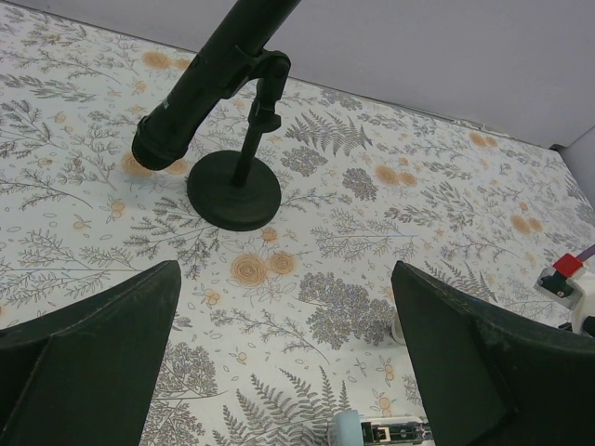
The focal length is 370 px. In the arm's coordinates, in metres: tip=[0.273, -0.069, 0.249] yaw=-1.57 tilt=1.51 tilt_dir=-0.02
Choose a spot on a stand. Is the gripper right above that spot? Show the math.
Stand: at (234, 190)
Going straight down, the gripper lands at: (197, 387)
Error right in the image ≈ 0.006 m
Error up in the image ≈ 0.214 m
Image right, in the arm's axes = (cos(yaw), sin(yaw)) = (cos(-1.57), sin(-1.57)) = (0.001, -1.000)
Image up, in the arm's axes = (-sin(yaw), cos(yaw)) = (1.000, 0.001)
Move = error right × image right + error up × image up = 0.006 × (0.001, -1.000) + 0.214 × (1.000, 0.001) = (0.214, -0.006) m
New position = tip + move = (0.273, -0.069) + (0.214, -0.006) = (0.487, -0.075) m
Length of the move = √(0.214² + (-0.006)²) = 0.214 m
Lined up (within 0.02 m)? 0.214 ≥ 0.02, so no
